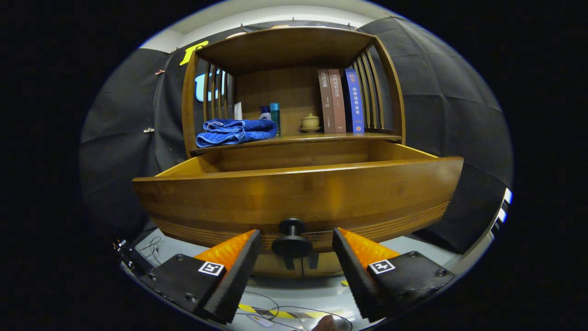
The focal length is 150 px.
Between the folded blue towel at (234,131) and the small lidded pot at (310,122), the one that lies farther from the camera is the small lidded pot.
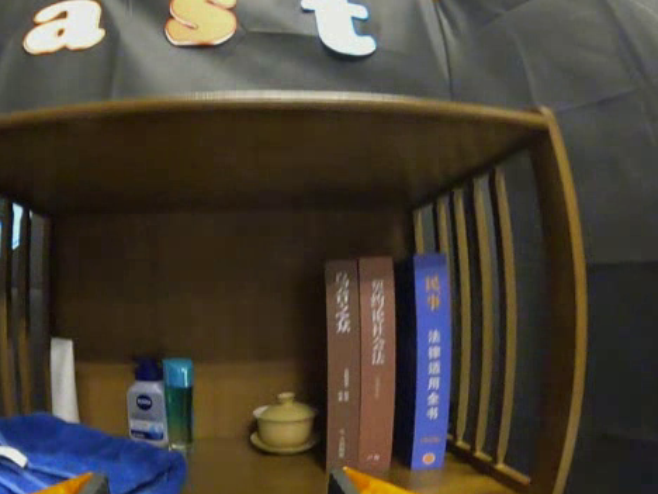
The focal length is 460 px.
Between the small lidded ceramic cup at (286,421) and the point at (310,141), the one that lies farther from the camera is the small lidded ceramic cup at (286,421).
